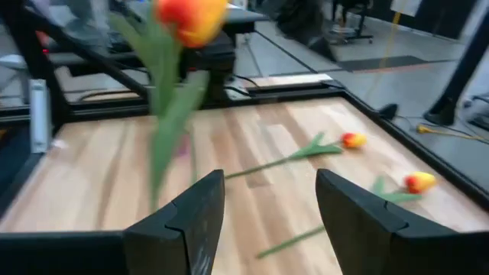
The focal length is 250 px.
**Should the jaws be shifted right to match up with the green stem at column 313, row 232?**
yes

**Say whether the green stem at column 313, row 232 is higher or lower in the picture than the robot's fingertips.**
lower

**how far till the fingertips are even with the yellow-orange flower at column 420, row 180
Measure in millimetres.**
262

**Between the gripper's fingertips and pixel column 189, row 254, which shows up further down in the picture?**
pixel column 189, row 254

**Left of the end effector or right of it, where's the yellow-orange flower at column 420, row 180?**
right

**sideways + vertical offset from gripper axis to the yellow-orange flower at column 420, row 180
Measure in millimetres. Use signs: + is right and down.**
[274, 151]

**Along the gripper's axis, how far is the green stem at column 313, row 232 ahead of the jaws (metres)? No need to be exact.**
0.19

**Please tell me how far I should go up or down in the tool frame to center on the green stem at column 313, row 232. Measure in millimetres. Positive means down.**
193

